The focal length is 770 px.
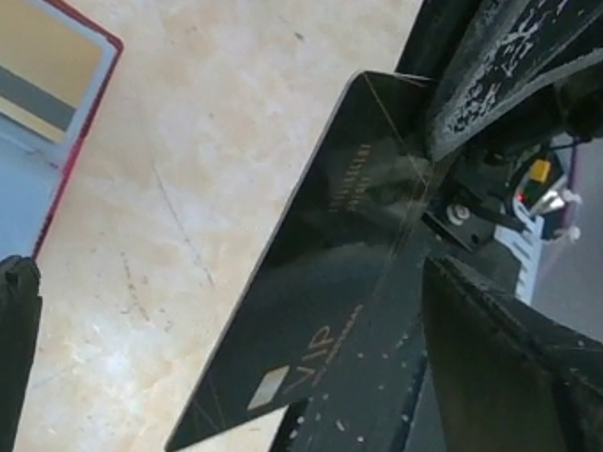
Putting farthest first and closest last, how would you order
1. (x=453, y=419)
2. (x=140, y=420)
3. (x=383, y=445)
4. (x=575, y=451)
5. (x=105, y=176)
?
(x=383, y=445) → (x=105, y=176) → (x=140, y=420) → (x=453, y=419) → (x=575, y=451)

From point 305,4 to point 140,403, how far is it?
265 millimetres

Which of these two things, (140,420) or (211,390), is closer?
(211,390)

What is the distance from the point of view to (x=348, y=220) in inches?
5.73

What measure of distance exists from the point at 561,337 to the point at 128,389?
249 millimetres

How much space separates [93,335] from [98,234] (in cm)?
4.5

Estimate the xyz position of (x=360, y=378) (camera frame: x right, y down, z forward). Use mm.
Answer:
(29, 78, 404)

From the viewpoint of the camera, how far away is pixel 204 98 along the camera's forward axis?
1.296 feet

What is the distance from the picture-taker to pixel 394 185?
0.491 ft

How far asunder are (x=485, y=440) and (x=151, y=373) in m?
0.236

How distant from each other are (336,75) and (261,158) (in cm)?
9.1

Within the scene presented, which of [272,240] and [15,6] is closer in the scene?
[272,240]

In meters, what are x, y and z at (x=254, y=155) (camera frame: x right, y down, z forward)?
(-0.026, -0.038, 0.406)

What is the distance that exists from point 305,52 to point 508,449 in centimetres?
37.3

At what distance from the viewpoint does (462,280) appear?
0.131 meters

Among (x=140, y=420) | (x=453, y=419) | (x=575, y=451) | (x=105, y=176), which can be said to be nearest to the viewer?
(x=575, y=451)

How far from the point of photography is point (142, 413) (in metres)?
0.325

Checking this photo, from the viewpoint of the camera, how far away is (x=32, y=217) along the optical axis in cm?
30.5

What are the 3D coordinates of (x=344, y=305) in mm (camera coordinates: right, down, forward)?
(9, 17, 169)

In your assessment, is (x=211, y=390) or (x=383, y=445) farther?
(x=383, y=445)

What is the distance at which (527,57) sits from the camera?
145mm

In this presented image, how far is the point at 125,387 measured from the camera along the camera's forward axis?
323 millimetres

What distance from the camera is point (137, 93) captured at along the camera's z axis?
36.9cm
